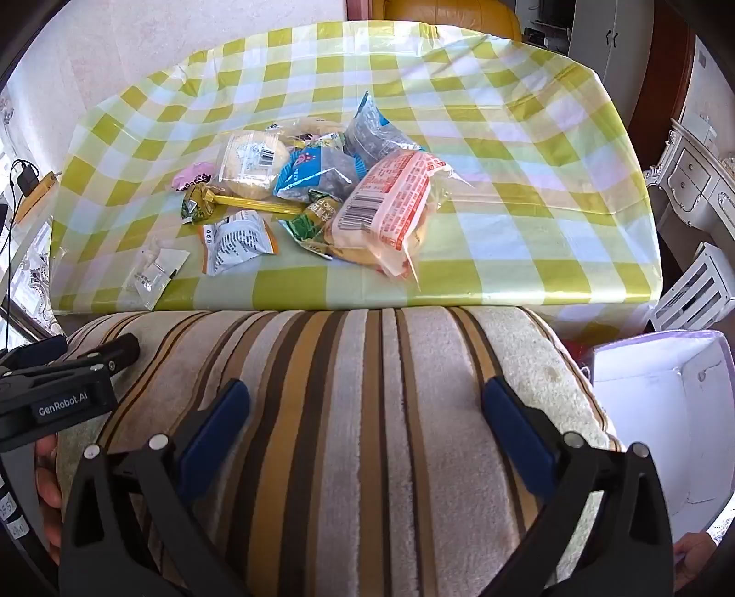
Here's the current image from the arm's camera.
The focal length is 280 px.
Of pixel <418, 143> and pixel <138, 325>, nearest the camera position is pixel <138, 325>.
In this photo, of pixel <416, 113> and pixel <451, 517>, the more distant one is pixel <416, 113>.
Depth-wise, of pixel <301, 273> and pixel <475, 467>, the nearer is pixel <475, 467>.
